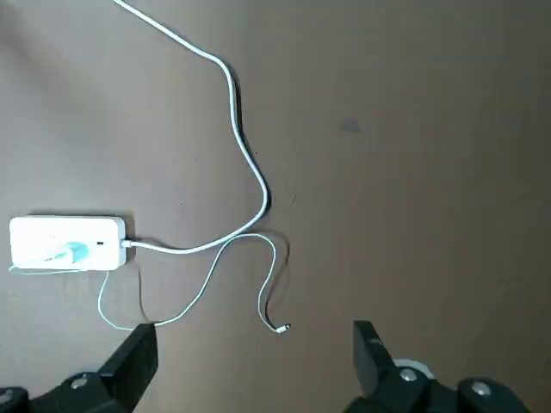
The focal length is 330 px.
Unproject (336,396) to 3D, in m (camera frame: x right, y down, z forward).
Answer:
(0.110, 0.347, 0.610)

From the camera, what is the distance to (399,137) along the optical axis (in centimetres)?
55.7

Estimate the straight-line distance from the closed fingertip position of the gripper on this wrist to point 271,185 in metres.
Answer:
0.423

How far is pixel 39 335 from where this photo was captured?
1.968 feet

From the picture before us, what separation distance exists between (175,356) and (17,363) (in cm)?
28.9

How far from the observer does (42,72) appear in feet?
1.800

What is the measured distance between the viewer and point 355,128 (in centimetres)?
55.6

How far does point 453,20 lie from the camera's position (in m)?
0.536

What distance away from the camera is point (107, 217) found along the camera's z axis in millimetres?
561

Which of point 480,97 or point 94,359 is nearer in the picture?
point 480,97

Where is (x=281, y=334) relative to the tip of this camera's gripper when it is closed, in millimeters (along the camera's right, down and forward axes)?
(18, 172, 442)

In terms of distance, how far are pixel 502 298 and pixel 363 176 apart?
13.09 inches

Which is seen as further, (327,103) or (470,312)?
(470,312)

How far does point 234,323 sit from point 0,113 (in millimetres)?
536

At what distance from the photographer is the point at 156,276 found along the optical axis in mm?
587

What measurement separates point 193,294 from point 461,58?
1.982 ft

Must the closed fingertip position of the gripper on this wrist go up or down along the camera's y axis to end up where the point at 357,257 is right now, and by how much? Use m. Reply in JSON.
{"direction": "down", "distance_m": 0.032}

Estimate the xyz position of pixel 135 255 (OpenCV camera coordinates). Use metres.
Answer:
(-0.247, 0.084, 0.582)

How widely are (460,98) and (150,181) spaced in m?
0.538

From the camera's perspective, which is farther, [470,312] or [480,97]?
[470,312]

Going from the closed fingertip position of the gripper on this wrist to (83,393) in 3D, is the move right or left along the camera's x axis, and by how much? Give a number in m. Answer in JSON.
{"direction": "left", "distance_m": 0.045}

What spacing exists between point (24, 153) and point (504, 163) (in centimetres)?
81.7

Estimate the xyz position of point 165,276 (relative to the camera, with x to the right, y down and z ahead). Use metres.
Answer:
(-0.195, 0.121, 0.586)

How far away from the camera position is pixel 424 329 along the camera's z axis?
0.594m

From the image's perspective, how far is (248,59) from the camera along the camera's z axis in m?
0.545
